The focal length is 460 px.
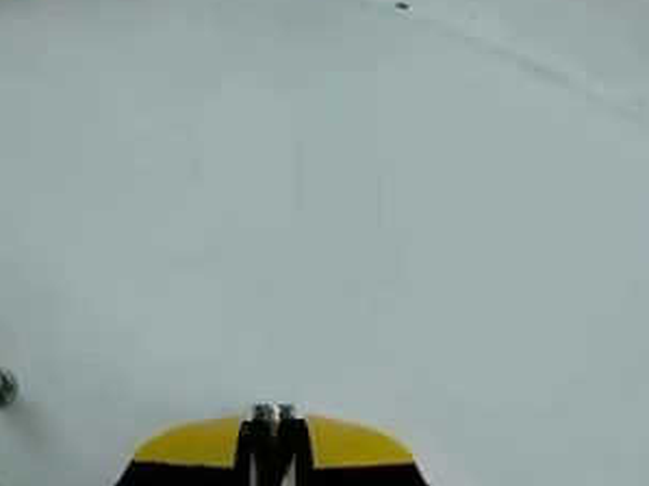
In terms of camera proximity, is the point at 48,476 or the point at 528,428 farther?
the point at 528,428

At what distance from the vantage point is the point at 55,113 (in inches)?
9.16

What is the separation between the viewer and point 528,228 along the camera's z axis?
0.696 feet

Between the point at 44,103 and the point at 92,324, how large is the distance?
167mm

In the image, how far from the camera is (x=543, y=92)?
29.7cm

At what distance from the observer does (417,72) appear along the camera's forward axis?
0.288 meters

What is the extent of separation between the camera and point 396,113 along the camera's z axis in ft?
0.841

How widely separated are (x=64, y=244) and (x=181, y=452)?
130 millimetres

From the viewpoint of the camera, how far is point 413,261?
194mm

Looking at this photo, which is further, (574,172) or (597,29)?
(597,29)

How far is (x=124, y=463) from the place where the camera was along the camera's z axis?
13.0 centimetres

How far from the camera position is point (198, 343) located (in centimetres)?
16.1

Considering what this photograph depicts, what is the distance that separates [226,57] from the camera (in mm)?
280

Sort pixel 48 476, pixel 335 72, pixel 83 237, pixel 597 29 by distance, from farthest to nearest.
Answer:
1. pixel 597 29
2. pixel 335 72
3. pixel 83 237
4. pixel 48 476

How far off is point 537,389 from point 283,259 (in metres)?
0.117

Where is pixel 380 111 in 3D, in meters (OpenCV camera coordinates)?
(0.034, -0.075, 0.256)

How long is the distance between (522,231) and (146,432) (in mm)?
185

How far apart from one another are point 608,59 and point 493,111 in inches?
8.62

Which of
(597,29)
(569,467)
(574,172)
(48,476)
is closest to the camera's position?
(48,476)

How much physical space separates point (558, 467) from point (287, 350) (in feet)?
0.378

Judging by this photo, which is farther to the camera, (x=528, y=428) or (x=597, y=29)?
(x=597, y=29)

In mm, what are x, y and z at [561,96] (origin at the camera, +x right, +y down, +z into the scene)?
(179, -104, 297)

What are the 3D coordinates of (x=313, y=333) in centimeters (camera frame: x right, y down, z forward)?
(-0.4, 3.3, 16.9)
